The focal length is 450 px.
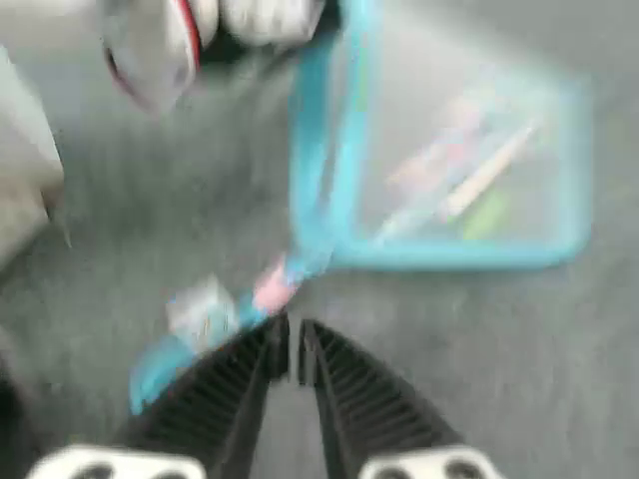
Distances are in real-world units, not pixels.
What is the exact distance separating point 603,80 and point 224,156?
0.943 feet

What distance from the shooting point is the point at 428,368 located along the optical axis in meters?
0.27

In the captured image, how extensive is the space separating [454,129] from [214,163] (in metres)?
0.15

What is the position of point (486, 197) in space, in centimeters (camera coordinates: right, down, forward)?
(10.2, -2.8, 29.1)

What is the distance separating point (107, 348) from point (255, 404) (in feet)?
0.54

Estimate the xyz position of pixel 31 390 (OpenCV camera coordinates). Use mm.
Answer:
(-146, 74, 221)

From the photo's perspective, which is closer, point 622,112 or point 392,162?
point 392,162

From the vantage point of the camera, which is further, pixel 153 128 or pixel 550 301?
pixel 550 301

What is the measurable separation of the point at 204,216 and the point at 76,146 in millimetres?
73

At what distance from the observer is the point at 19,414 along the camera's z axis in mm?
217

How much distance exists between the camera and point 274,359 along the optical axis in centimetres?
11.7

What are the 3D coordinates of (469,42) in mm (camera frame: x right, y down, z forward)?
(95, -133, 304)

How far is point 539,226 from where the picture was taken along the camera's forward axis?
294 mm

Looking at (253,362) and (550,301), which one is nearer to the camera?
(253,362)

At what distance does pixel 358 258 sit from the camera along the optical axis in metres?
0.26

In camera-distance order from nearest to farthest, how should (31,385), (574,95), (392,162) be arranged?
1. (31,385)
2. (392,162)
3. (574,95)

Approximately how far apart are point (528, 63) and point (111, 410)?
33.7 cm

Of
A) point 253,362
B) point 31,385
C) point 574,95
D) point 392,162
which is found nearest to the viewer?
point 253,362

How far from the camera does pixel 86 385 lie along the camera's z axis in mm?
227

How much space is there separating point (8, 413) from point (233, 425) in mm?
194

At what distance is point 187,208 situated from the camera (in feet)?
0.80

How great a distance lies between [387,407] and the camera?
9.2cm

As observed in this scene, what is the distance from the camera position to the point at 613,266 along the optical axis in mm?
301
